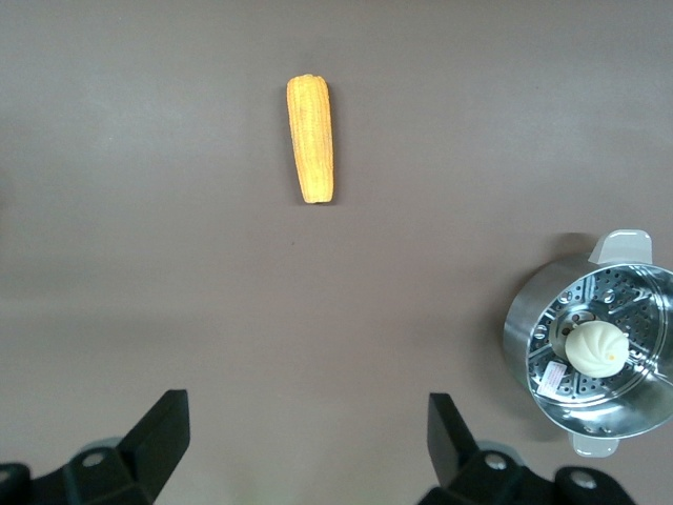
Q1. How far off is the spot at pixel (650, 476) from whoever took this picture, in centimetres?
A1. roughly 64.6 centimeters

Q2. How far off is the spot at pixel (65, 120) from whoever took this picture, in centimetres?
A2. roughly 52.9 centimeters

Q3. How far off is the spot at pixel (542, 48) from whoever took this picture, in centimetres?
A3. roughly 51.6 centimeters

